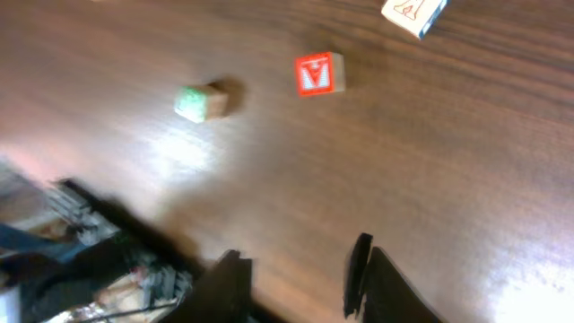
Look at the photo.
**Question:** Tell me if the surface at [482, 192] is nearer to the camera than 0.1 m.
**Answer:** nope

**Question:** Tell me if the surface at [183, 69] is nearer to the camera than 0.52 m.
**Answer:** yep

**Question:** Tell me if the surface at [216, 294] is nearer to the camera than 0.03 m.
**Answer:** nope

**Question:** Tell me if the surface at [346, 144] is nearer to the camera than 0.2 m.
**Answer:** nope

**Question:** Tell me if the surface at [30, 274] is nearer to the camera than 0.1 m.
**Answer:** nope

